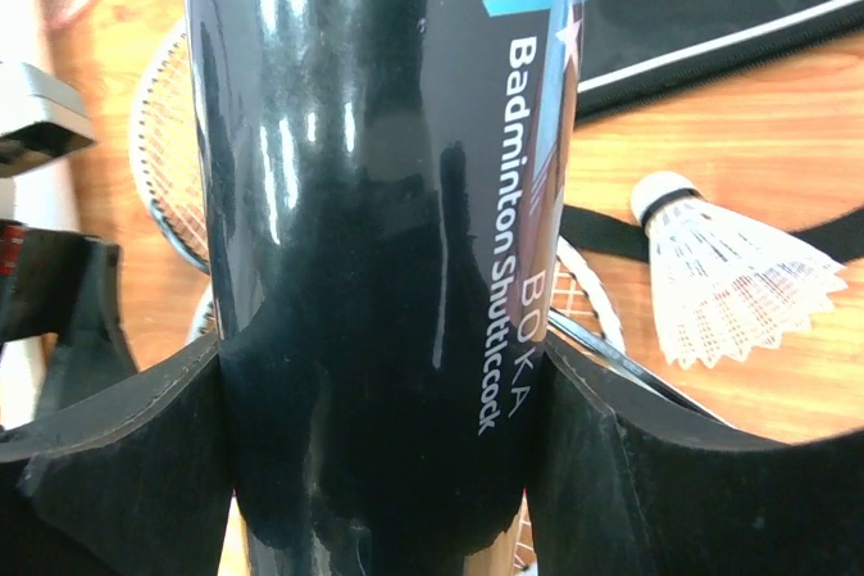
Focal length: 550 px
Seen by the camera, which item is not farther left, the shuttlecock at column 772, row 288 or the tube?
the shuttlecock

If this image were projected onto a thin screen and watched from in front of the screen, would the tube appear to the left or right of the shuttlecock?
left

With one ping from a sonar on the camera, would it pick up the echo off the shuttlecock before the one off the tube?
no

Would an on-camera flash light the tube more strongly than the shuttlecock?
yes

